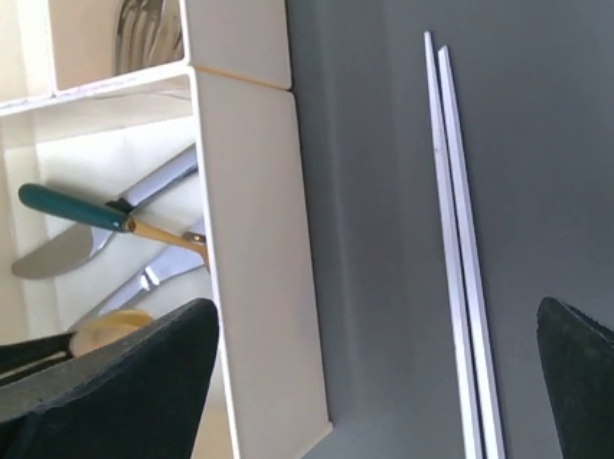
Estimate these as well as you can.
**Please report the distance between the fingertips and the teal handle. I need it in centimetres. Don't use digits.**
twenty-five centimetres

